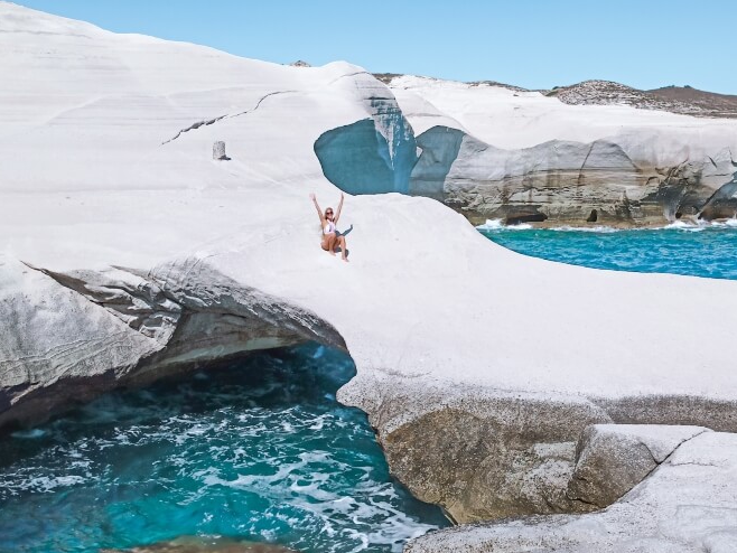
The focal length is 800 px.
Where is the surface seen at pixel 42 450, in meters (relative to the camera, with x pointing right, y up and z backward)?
(-3.73, -1.99, -9.13)

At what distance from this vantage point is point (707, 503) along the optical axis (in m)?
5.26

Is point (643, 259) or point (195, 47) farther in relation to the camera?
point (643, 259)

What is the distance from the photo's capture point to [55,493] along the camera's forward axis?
836cm

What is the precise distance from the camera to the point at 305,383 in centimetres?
1169

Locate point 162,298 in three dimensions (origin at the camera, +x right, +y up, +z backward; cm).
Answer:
(-245, -26, -950)

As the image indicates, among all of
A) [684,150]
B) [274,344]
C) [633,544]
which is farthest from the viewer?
[684,150]

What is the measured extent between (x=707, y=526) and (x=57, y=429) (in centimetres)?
745

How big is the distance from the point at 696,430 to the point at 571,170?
84.1 feet

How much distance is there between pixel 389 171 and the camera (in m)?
20.6

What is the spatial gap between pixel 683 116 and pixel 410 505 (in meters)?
31.4

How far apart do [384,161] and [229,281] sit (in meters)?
11.7

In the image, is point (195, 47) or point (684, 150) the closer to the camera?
point (195, 47)

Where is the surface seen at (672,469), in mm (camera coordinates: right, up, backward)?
(2192, -1392, -5798)

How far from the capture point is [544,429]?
270 inches

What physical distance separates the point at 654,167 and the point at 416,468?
1009 inches

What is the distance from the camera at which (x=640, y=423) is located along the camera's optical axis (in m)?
6.71

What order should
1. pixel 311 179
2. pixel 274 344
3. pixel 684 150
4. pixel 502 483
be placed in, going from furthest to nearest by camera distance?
pixel 684 150 > pixel 311 179 > pixel 274 344 > pixel 502 483

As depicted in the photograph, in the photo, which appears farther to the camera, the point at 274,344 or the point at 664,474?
the point at 274,344

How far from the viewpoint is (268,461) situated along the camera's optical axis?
9149 mm

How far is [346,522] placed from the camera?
7849 millimetres

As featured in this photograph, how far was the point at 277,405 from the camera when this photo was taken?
35.7 feet

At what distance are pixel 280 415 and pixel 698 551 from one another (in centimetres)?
656
